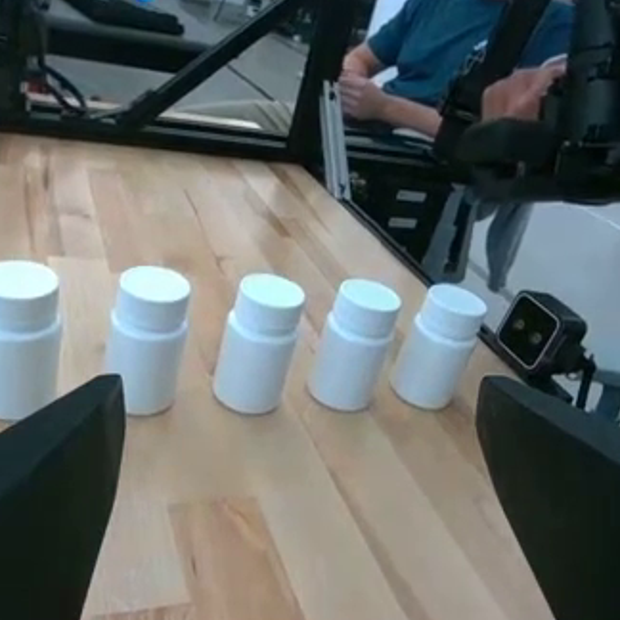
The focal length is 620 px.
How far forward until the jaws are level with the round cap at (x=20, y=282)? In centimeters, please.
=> Around 17.0cm.
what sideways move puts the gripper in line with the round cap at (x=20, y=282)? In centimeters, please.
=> 11.5cm left.
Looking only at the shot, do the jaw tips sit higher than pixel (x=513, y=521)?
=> Yes.
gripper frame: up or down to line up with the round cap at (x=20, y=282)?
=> Down.
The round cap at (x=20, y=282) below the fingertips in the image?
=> No.
